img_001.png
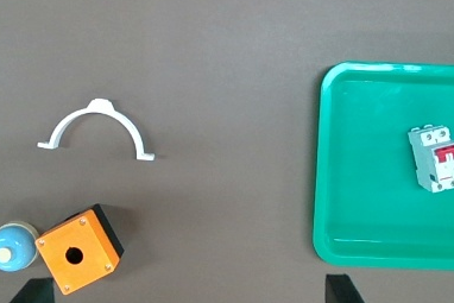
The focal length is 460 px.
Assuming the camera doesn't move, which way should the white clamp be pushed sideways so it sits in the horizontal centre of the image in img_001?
right
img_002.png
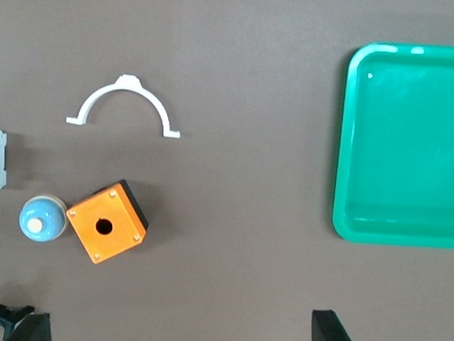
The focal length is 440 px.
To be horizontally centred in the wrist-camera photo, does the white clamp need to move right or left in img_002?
right
